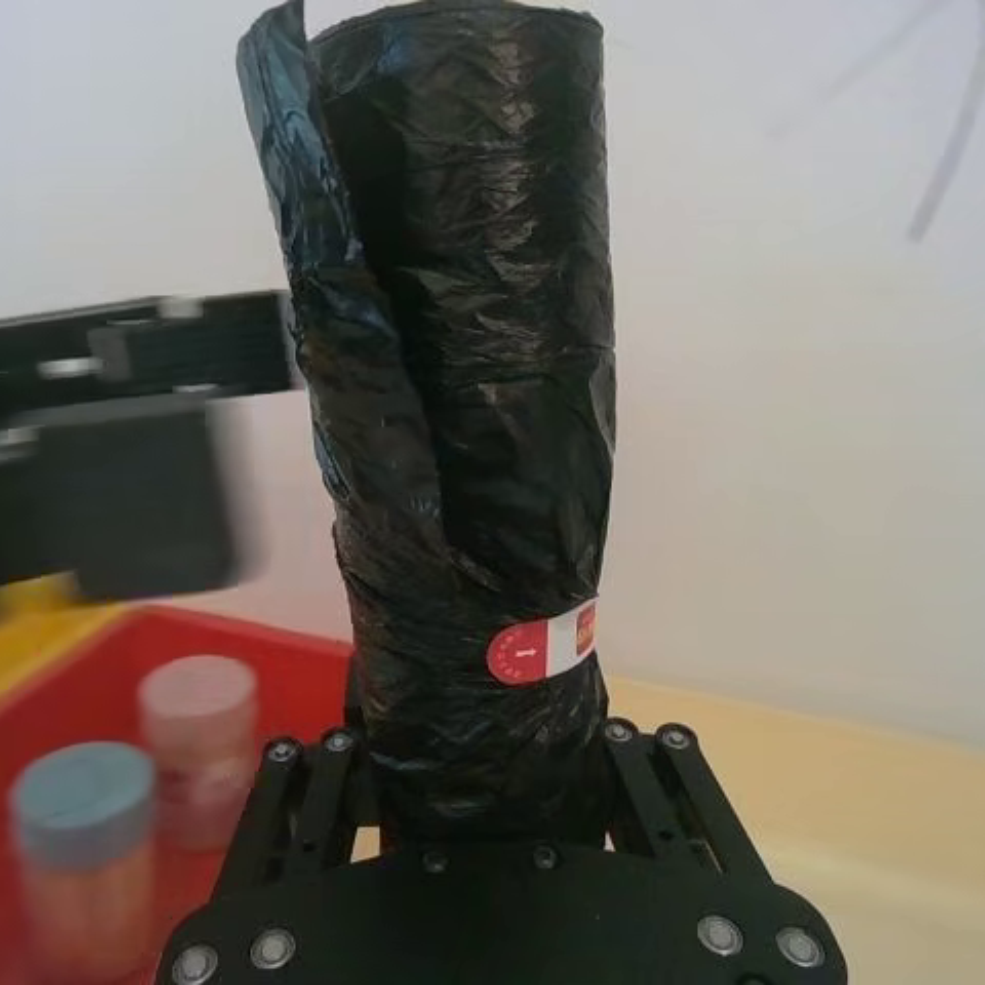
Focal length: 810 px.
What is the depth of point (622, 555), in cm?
46.3
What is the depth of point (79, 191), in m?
0.49
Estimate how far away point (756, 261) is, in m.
0.40
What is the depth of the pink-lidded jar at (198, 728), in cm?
37.4
